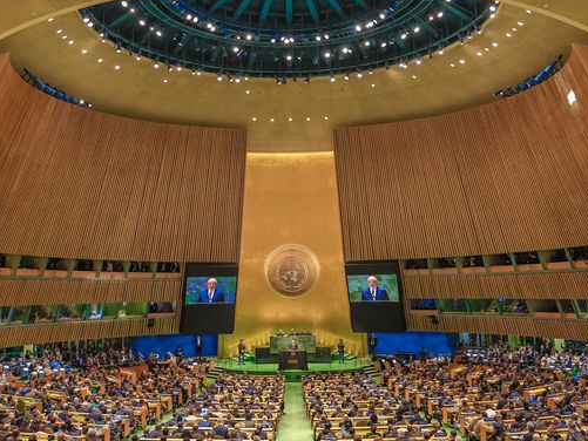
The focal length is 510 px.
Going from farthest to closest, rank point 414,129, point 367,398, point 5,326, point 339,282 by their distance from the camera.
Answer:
point 339,282
point 414,129
point 5,326
point 367,398

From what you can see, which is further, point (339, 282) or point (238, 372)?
point (339, 282)

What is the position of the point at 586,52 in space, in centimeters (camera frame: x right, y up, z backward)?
(855, 493, -1479)

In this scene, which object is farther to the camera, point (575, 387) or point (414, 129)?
point (414, 129)

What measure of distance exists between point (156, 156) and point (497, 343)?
19.8 m

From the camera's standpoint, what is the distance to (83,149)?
20205 mm

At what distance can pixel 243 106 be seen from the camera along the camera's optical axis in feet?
75.9

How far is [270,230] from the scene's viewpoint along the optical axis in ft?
92.1

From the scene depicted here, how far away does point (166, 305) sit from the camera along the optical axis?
24.0 m

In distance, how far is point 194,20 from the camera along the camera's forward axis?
727 inches

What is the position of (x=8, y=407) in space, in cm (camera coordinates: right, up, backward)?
(-776, -510, -1404)

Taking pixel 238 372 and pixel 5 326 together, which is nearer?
pixel 5 326

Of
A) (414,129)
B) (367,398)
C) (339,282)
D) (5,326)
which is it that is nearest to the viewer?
(367,398)

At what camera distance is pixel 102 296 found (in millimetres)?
21709

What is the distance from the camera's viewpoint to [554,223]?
58.7 ft

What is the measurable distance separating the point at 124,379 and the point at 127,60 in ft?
40.0

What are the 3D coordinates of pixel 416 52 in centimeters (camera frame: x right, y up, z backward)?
(460, 635, -1917)

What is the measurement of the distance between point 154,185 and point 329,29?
10.0 meters

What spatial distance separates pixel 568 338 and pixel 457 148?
846 cm

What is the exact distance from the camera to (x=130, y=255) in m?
22.2

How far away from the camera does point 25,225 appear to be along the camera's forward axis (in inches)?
724

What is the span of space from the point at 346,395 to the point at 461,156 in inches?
440

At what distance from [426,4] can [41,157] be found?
1461 centimetres
